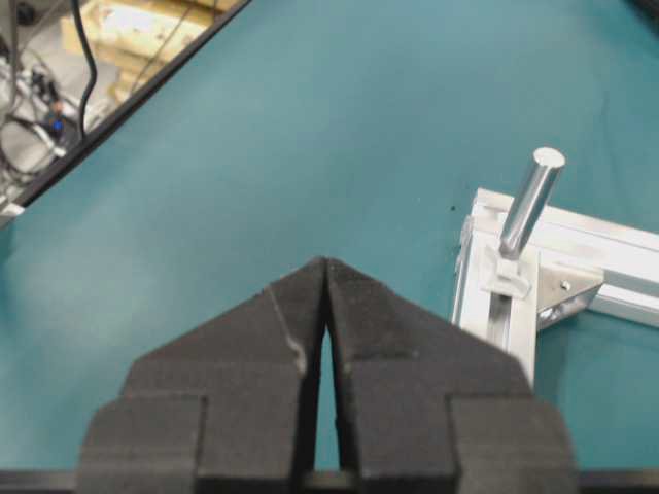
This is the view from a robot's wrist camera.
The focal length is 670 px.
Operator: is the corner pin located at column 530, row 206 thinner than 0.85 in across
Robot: yep
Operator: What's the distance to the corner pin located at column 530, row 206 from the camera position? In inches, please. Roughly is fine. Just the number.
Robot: 10
